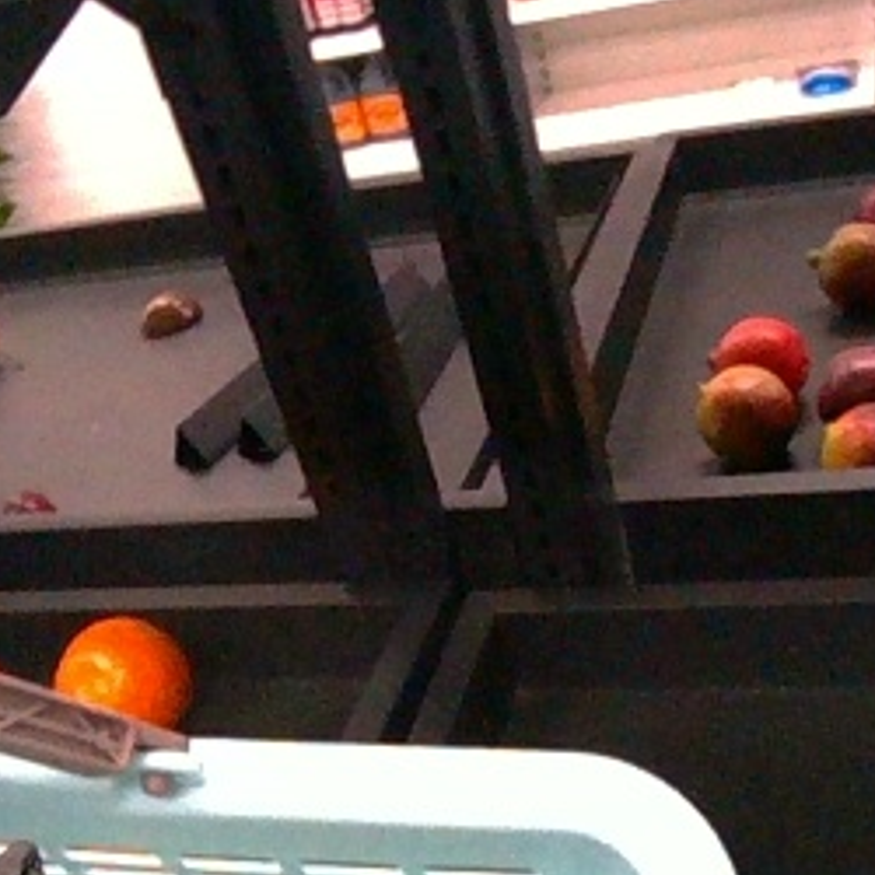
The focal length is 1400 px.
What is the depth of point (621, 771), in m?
0.303
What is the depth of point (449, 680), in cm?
89.5
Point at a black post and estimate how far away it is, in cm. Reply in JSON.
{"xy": [439, 5], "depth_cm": 73.7}
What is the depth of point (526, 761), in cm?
30.7
